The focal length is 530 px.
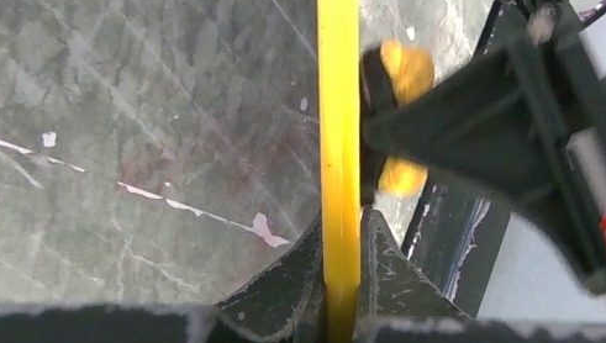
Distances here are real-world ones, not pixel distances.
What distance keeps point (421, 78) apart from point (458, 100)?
32 millimetres

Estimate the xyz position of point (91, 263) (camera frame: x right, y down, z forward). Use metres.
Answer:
(-0.104, 0.046, 0.285)

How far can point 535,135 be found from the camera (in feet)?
0.640

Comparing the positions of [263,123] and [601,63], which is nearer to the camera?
[263,123]

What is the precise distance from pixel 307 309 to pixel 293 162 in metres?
0.264

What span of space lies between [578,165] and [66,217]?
0.762 ft

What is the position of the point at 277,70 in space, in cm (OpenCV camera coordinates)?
(-1.4, -6.1, 32.6)

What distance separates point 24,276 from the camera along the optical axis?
26.9 centimetres

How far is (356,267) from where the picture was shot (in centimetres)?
9.5

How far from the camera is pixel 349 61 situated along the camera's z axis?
0.278ft

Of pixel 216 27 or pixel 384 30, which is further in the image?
pixel 384 30

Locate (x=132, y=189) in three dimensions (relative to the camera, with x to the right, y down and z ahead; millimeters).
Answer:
(-86, 9, 290)

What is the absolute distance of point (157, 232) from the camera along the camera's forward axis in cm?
30.1

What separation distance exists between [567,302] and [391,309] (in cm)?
60.2

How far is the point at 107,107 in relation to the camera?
276mm

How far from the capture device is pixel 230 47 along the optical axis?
306 millimetres

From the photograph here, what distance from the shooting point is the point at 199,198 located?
0.312m

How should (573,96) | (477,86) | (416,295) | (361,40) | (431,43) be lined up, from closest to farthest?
(416,295), (573,96), (477,86), (361,40), (431,43)

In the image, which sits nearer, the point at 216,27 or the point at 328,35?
the point at 328,35

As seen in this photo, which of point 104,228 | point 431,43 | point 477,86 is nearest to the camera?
point 477,86

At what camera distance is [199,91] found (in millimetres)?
301

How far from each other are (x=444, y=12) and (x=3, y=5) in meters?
0.288

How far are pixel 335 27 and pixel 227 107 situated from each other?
234 mm
